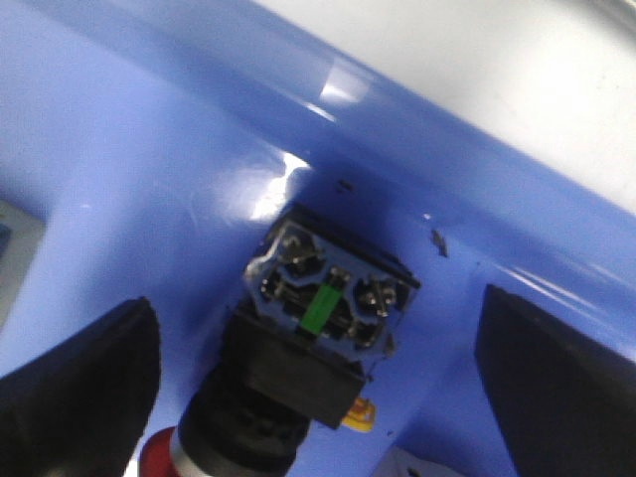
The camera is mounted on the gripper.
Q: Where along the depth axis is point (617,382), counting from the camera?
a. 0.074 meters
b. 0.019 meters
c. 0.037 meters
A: a
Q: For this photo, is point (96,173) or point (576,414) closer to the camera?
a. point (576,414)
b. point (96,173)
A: a
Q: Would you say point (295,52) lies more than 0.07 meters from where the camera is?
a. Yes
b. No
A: a
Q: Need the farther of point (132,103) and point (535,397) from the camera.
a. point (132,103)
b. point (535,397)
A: a
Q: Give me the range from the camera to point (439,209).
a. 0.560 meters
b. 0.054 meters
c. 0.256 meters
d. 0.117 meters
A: d
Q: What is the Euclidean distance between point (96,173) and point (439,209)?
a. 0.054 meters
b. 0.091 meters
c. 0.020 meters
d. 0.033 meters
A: b
